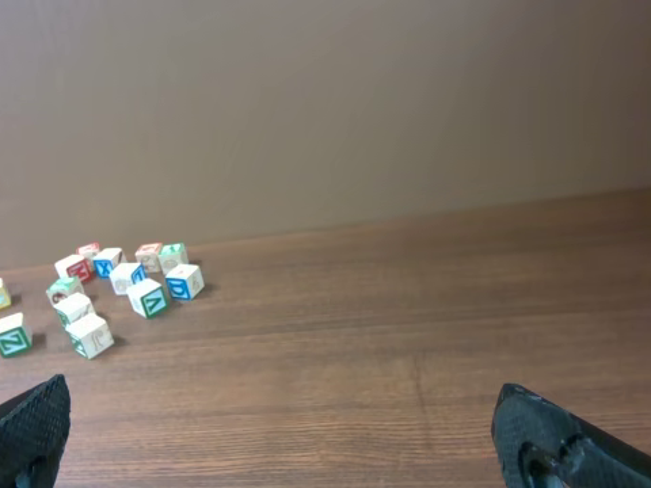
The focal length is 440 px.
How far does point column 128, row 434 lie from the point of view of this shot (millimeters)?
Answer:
It's about 329 millimeters away.
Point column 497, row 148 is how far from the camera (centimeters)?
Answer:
I'd estimate 60.6 centimeters.
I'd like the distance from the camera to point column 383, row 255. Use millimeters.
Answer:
Point column 383, row 255 sits about 543 millimeters away.
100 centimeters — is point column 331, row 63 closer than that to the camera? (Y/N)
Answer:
Y
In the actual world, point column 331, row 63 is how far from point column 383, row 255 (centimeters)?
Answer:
approx 24.6 centimeters
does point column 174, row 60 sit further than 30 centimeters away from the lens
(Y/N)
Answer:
Y
